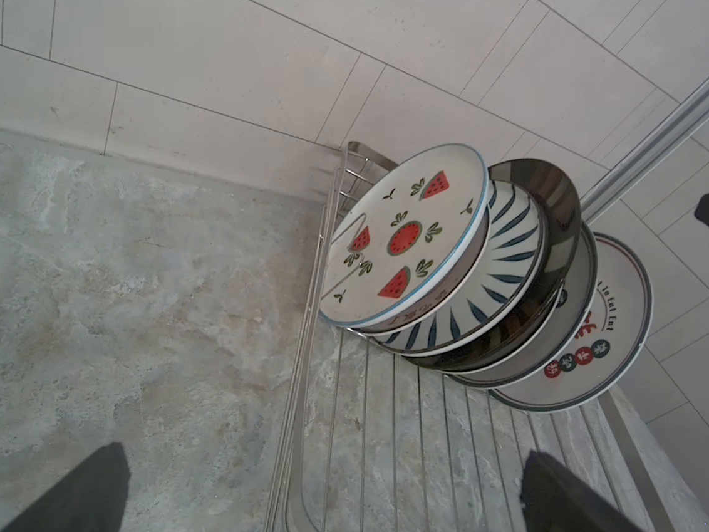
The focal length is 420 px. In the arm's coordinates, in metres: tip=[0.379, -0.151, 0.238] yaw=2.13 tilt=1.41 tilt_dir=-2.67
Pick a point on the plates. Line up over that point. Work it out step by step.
Plates: at (408, 244)
Spot straight below the gripper: below the image
Error right in the image ≈ 0.143 m
Error up in the image ≈ 0.259 m
Image right, in the arm's axes = (cos(yaw), sin(yaw)) = (cos(2.13), sin(2.13)) = (-0.531, 0.848)
Image up, in the arm's axes = (-sin(yaw), cos(yaw)) = (-0.848, -0.531)
Move = error right × image right + error up × image up = 0.143 × (-0.531, 0.848) + 0.259 × (-0.848, -0.531) = (-0.296, -0.016) m
New position = tip + move = (0.379, -0.151) + (-0.296, -0.016) = (0.083, -0.167) m
Length of the move = √((-0.296)² + (-0.016)²) = 0.296 m
Lined up before the move (within 0.02 m)? 0.296 ≥ 0.02, so no
